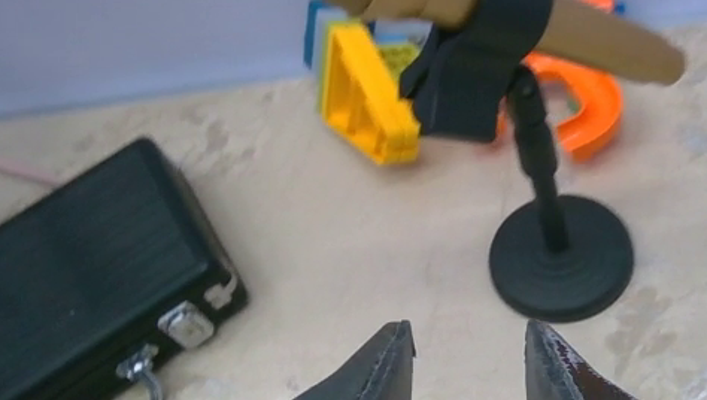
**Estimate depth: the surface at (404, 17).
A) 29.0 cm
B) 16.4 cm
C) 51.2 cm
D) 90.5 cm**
A

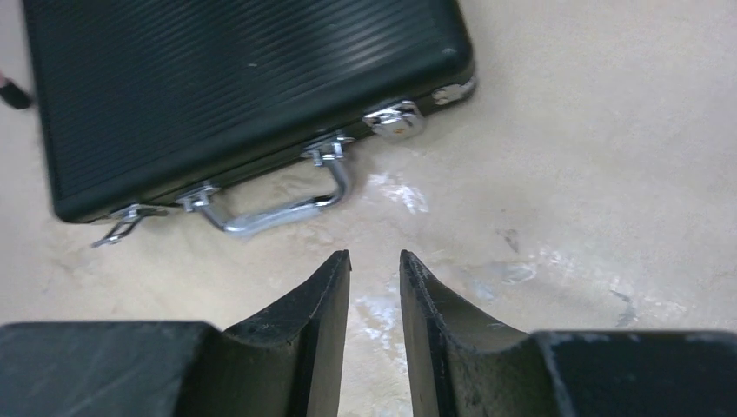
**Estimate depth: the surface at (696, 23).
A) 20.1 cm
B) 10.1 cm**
A

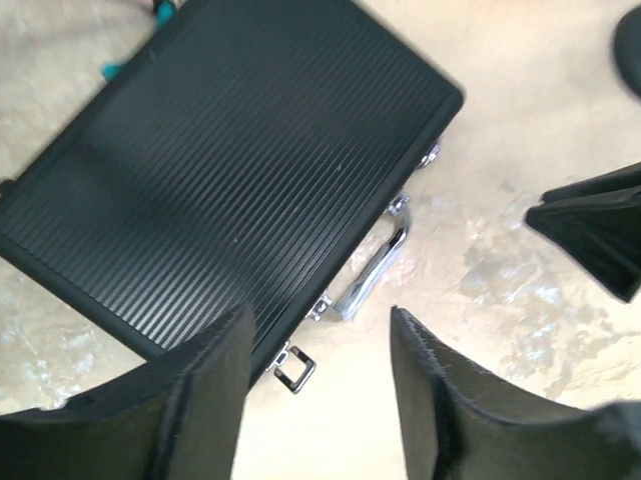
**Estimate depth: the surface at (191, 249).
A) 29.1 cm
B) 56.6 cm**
A

